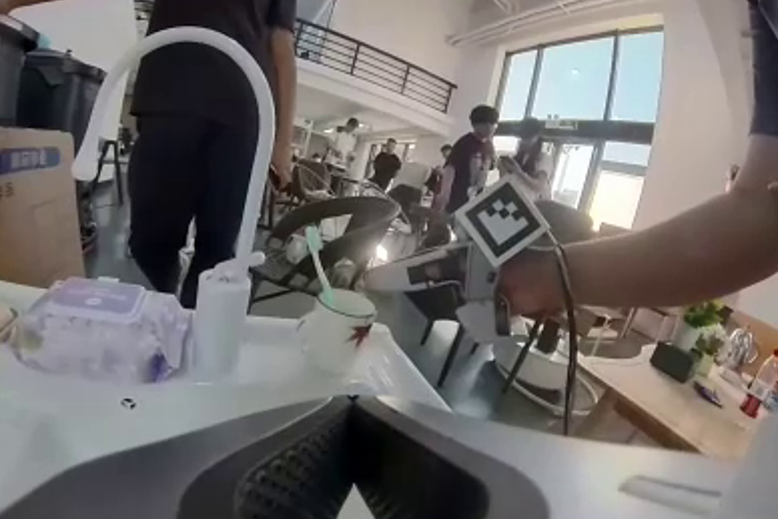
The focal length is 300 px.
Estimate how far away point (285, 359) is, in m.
0.360
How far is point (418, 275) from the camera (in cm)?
30.1
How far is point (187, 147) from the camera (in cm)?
67.1
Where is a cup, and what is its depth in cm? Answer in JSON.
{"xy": [331, 331], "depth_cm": 34.6}
